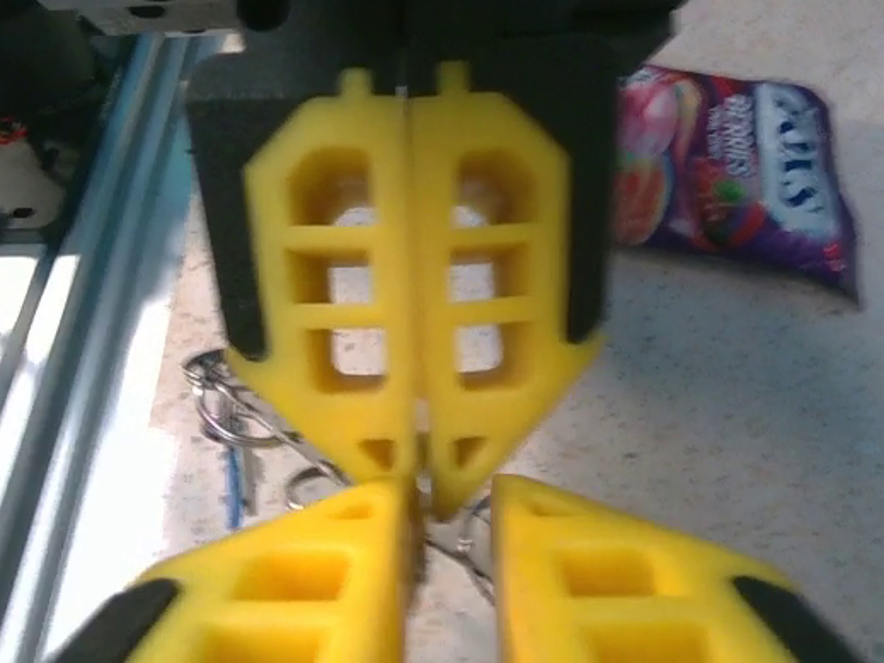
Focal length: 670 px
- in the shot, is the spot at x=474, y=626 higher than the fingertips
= no
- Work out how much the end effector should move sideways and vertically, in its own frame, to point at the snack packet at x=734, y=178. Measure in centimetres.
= 13.4 to the right, 2.9 down
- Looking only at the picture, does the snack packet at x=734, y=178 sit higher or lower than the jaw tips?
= higher
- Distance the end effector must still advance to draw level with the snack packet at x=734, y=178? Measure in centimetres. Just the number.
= 22.3
